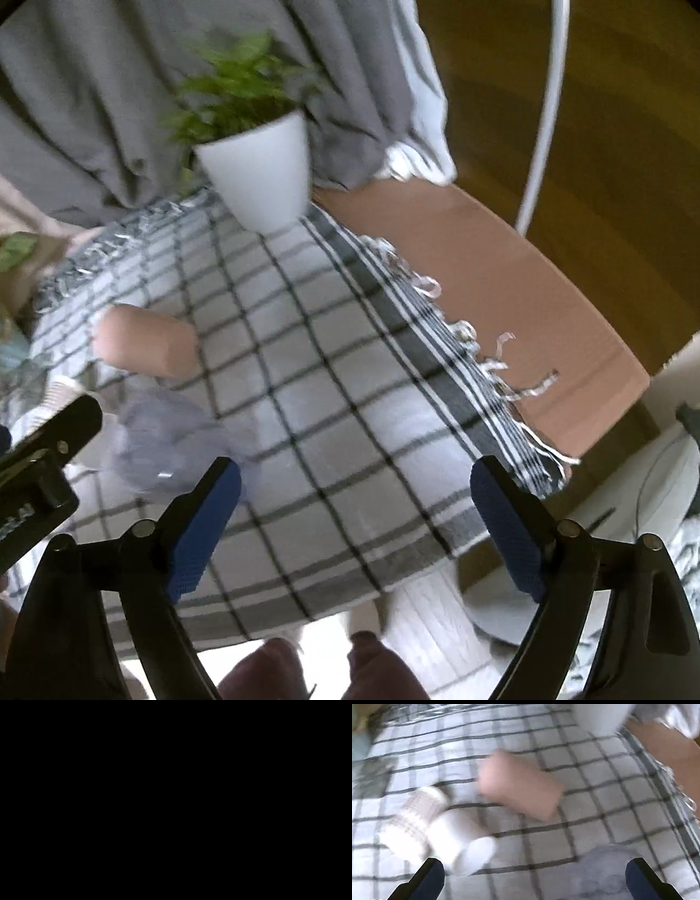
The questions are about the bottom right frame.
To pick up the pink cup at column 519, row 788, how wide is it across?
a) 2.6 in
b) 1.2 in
a)
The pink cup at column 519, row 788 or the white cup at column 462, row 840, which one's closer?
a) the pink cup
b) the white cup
b)
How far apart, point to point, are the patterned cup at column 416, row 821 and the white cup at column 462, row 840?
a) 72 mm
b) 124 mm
a)
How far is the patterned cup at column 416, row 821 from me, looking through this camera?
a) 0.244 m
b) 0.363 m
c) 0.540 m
a)
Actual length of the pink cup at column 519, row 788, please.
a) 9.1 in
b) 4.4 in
b)
